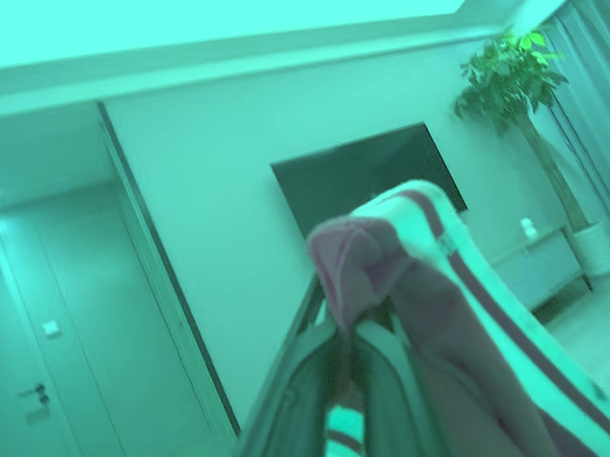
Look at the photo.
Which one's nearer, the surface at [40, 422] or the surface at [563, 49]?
surface at [40, 422]
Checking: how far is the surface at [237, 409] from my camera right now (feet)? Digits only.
6.8
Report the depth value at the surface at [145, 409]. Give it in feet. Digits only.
9.9
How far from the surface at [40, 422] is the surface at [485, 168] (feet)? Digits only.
11.7
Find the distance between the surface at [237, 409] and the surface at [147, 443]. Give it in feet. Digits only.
4.4
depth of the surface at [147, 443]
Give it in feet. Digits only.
9.7
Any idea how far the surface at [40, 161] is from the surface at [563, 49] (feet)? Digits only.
13.1
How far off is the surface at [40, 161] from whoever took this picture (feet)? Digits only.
9.2
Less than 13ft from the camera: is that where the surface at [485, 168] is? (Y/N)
Y
